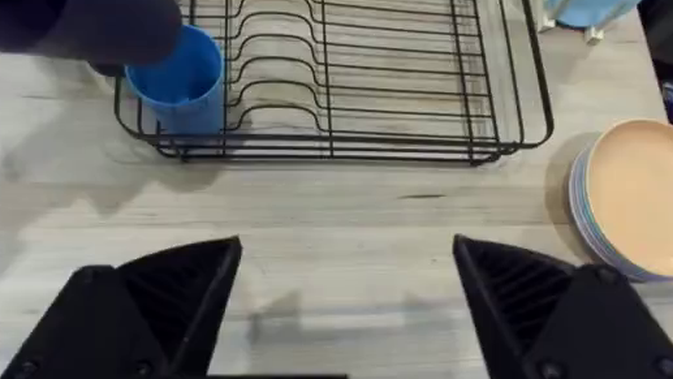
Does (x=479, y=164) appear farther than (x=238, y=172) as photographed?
Yes

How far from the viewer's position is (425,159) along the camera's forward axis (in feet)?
1.73

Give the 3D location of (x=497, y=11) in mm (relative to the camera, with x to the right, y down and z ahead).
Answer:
(208, -230, 616)

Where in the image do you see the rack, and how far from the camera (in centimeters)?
[348,63], 55.4 centimeters

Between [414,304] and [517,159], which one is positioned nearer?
[414,304]

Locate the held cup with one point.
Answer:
[61,11]

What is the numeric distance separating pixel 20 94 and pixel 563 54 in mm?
626

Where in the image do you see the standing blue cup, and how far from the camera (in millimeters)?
[178,78], 454 millimeters

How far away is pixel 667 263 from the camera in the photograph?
51.2 centimetres

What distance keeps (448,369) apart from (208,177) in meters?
0.31

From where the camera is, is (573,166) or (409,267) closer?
(409,267)

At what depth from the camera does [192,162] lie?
487 mm

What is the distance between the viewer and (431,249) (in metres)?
0.50

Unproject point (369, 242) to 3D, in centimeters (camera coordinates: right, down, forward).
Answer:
(3.4, 5.5, 49.1)

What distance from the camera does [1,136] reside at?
0.46m

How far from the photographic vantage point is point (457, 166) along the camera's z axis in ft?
1.76

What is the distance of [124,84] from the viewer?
0.50 metres

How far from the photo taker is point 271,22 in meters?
0.55

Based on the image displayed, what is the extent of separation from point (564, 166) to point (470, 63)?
16.6 centimetres

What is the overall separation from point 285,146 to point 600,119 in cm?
39.3
